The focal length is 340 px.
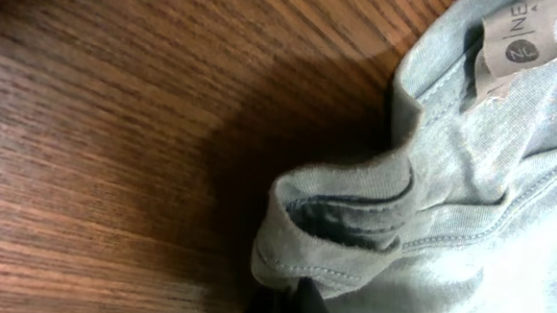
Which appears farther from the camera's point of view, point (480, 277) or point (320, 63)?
point (480, 277)

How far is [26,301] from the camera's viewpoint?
0.07 metres

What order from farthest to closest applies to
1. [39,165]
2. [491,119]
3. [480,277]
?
[480,277] → [491,119] → [39,165]

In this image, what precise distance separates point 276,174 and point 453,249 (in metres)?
0.07

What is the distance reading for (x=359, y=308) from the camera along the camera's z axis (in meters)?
0.11

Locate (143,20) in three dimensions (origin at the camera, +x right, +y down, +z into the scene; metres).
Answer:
(-0.023, -0.024, 0.060)

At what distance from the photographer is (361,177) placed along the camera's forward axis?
8.6cm

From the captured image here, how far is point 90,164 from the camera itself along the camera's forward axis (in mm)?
67

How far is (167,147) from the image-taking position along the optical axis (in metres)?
0.07

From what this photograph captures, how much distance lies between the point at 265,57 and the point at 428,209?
7.0 centimetres

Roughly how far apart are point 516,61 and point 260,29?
63mm

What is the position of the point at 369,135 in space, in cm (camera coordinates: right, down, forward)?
(2.4, -0.5, 8.7)

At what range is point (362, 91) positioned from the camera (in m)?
0.08

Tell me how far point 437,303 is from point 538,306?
95 millimetres

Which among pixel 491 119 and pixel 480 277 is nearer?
pixel 491 119

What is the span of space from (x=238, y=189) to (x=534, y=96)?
0.307 feet

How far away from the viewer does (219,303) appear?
0.304 feet

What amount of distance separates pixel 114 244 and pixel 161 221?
0.43 inches

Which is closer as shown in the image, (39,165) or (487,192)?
(39,165)

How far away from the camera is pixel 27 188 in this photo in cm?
6.4

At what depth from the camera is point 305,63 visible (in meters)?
0.07

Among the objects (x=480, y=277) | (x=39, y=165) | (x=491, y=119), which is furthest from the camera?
(x=480, y=277)

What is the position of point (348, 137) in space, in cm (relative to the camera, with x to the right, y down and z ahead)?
(1.8, -0.5, 8.5)
